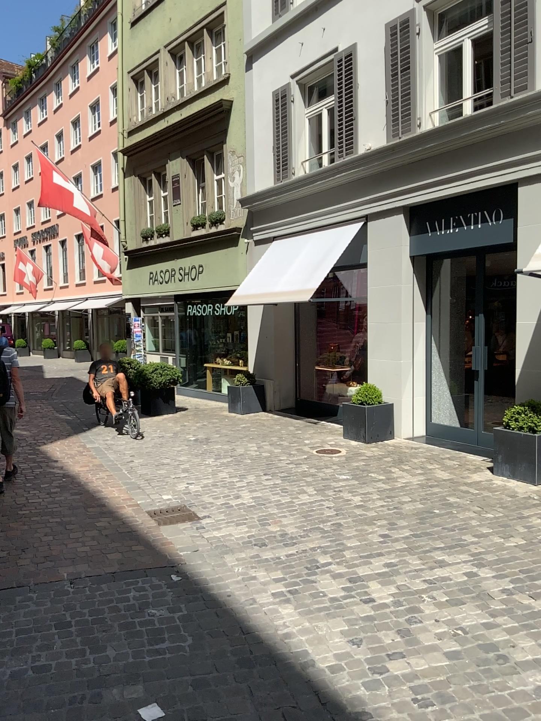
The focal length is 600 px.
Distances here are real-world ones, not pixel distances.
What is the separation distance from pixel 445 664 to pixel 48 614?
2152 mm

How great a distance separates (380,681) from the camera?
9.16 ft

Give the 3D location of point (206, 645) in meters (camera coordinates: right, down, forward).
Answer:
(-0.34, 1.47, 3.07)

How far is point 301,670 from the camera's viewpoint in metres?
2.88

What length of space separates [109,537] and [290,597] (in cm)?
170

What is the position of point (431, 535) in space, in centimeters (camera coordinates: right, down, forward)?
(120, 133, 451)

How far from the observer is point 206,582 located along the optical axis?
3.81 metres

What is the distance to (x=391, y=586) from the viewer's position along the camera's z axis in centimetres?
373

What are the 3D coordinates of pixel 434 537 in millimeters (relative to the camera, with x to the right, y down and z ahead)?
(1206, 1335, 4465)

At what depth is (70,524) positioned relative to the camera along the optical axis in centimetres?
495

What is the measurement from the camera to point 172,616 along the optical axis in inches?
132

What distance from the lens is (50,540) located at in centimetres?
458

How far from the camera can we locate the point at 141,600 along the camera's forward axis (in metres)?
3.57

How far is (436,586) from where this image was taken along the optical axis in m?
3.72
